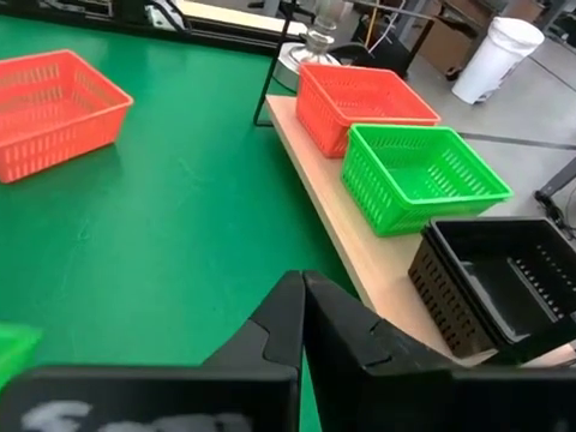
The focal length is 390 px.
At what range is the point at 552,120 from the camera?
3.329m

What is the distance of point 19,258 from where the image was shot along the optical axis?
0.979 feet

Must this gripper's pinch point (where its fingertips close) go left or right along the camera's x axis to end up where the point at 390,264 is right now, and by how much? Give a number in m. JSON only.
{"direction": "right", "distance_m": 0.093}

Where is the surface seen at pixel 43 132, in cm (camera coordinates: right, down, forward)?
(-21.7, -7.4, 32.9)

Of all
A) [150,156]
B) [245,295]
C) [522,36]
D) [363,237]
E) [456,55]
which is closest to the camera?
[245,295]

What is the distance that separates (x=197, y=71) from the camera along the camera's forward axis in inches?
23.03

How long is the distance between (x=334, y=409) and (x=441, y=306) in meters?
0.271

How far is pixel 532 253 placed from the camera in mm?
389

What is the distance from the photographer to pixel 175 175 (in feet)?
1.379

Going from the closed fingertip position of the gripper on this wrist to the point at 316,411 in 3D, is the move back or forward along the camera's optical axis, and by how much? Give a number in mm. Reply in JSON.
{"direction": "forward", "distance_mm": 192}

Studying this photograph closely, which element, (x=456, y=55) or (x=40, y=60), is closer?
(x=40, y=60)

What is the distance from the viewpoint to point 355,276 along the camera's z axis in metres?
0.353

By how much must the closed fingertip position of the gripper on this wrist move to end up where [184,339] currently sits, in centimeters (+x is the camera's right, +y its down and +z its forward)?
(-8.6, 7.9, 19.4)

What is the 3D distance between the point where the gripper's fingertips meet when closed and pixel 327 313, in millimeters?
32

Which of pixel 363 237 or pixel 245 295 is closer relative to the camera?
pixel 245 295

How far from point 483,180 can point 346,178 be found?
0.145 m

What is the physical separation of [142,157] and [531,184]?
2682 mm

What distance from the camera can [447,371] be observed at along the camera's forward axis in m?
0.038

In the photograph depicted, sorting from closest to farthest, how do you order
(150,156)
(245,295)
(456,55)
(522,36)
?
(245,295), (150,156), (522,36), (456,55)

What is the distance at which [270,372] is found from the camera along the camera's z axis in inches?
1.35

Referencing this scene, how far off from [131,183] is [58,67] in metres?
0.169

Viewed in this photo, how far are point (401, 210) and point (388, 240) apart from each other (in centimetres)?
5.0

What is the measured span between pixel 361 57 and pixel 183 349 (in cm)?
64.9

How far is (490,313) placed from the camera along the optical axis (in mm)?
273

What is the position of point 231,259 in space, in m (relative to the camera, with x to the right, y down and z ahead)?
(-0.055, 0.042, 0.371)

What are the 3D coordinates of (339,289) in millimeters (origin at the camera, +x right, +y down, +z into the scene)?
(12, 17, 91)
